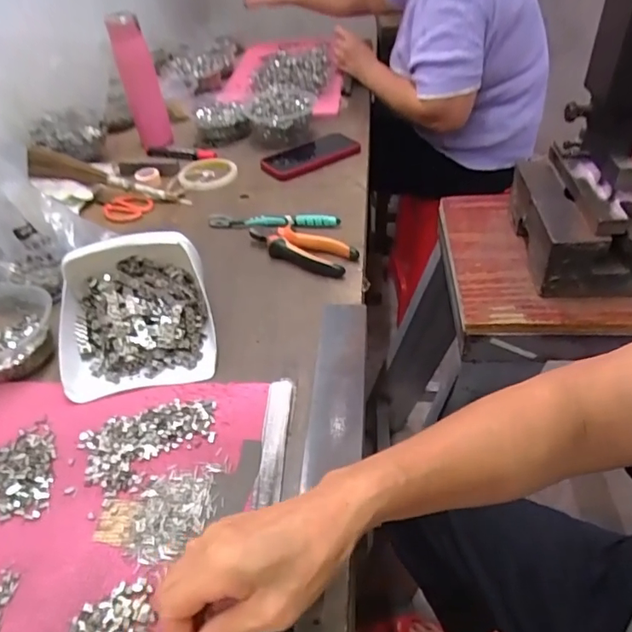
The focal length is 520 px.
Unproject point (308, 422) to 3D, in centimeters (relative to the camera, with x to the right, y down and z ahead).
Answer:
(-0.7, 9.7, 46.6)

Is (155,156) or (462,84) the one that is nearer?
(155,156)

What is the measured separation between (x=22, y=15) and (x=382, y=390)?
0.929 metres

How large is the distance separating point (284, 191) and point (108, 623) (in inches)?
24.74

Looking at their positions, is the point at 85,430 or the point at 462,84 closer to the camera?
the point at 85,430

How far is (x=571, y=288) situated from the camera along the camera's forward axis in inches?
23.91

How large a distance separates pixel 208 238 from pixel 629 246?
52.4 centimetres

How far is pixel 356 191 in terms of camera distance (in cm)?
81.3

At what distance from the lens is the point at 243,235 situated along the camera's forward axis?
70.3cm

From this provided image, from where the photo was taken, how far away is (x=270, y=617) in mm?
281

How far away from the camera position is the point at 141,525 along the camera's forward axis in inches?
15.53

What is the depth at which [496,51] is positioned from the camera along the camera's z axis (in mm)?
1015

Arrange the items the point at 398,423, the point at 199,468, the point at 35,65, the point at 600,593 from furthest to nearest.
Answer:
the point at 398,423 > the point at 35,65 > the point at 600,593 > the point at 199,468

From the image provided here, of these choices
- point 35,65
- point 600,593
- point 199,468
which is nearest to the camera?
point 199,468

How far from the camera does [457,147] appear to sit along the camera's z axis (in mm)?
1139

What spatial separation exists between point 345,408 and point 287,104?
655 mm

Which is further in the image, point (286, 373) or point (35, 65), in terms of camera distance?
point (35, 65)

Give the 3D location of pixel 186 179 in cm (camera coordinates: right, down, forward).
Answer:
(-21.5, -22.7, 85.4)

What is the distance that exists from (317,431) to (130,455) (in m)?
0.161

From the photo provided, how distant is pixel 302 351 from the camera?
539 mm

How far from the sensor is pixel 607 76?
1.771 ft

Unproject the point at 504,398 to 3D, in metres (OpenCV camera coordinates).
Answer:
(0.143, 0.062, 0.389)

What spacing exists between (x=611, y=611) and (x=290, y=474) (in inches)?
12.50
